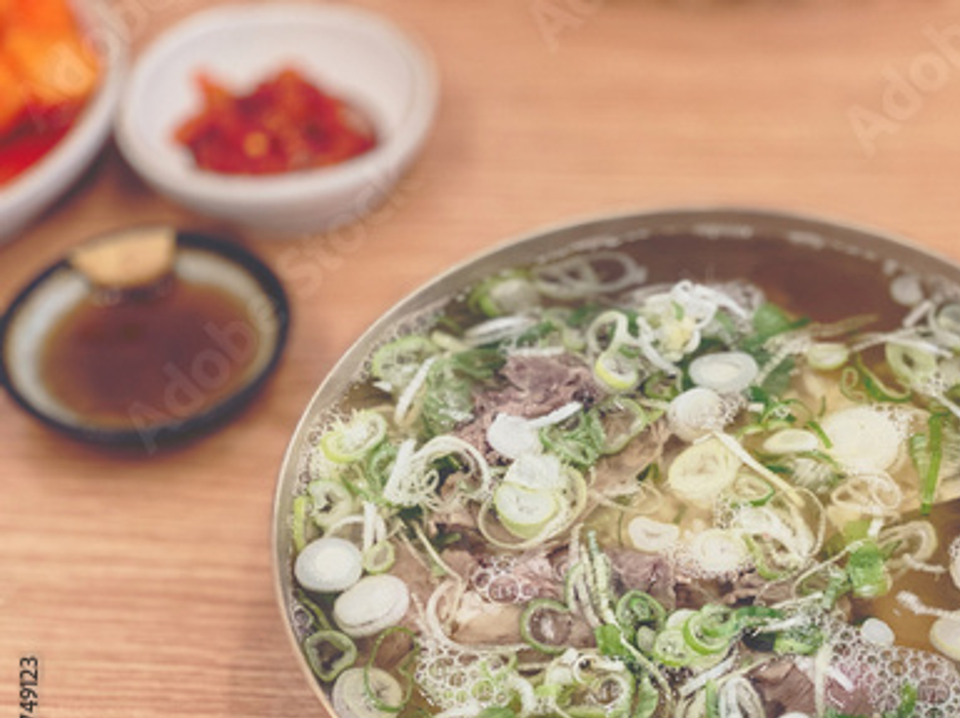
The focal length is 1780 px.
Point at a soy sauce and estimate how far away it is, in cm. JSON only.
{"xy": [150, 355], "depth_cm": 49.1}
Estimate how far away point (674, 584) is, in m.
0.386
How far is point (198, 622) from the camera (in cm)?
44.4
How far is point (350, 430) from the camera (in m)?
0.411
